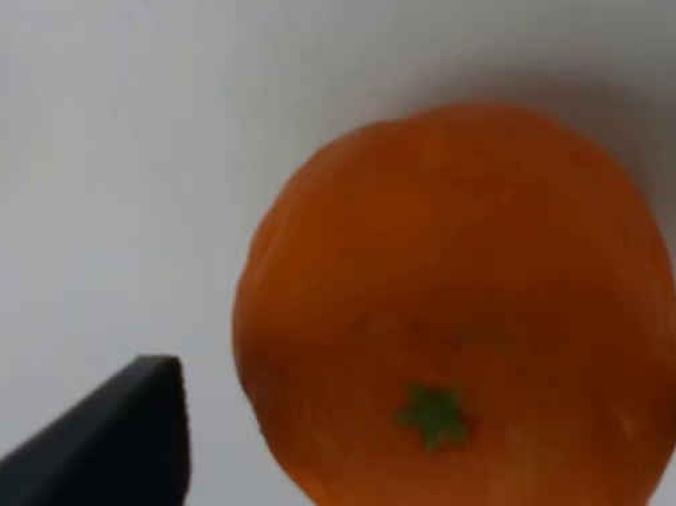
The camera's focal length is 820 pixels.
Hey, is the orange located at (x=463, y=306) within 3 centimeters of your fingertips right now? yes
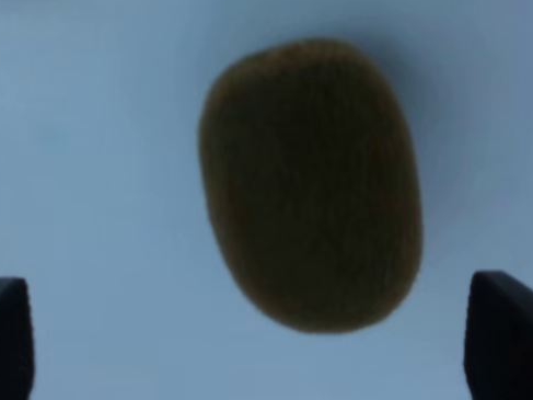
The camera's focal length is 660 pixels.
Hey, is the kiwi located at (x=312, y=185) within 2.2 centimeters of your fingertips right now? no
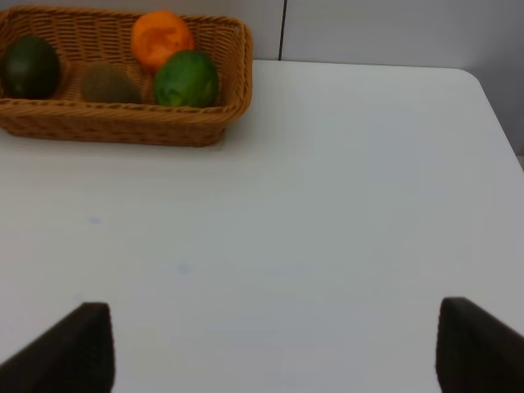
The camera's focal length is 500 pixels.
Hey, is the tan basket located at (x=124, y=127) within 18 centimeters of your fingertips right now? no
